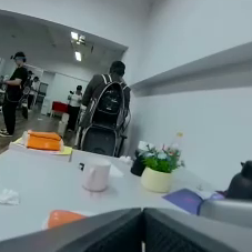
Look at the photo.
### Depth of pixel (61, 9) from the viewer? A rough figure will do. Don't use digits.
two hundred twenty-one centimetres

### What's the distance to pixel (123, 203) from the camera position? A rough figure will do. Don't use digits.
forty-six centimetres

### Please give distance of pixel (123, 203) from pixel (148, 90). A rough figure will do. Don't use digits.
one hundred eighty-four centimetres

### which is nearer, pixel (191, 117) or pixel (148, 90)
pixel (191, 117)

